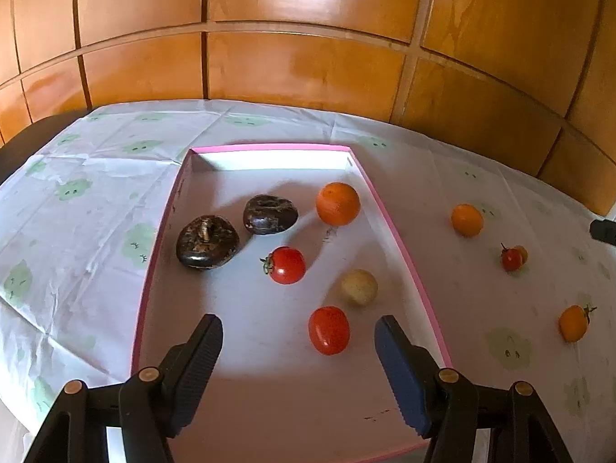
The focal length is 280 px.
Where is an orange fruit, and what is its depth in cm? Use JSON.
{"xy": [336, 203], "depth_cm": 23.1}
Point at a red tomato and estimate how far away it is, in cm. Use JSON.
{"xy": [328, 328], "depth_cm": 16.2}
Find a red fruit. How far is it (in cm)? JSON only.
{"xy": [512, 260], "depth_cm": 24.1}
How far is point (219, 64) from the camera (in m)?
0.44
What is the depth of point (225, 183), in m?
0.28
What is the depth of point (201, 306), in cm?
18.6
